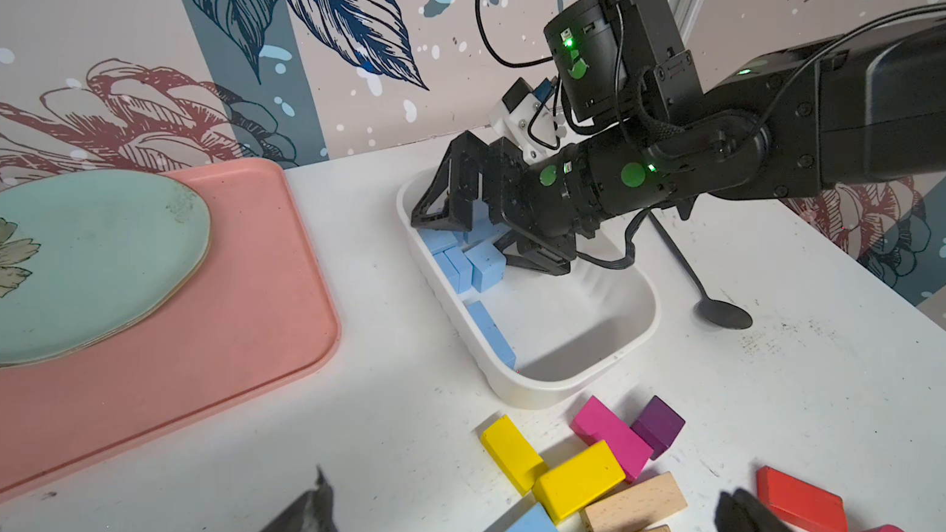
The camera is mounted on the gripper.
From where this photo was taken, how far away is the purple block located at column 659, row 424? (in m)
Maybe 0.315 meters.
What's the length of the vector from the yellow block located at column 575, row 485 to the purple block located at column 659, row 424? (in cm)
Estimated: 8.3 centimeters.
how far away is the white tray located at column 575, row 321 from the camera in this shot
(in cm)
Roughly 39.8 centimeters from the viewpoint.
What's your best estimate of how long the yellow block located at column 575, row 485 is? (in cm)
I make the yellow block located at column 575, row 485 about 6.0 centimeters.
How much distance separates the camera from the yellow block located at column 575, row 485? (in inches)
The camera is 11.0 inches from the yellow block located at column 575, row 485.
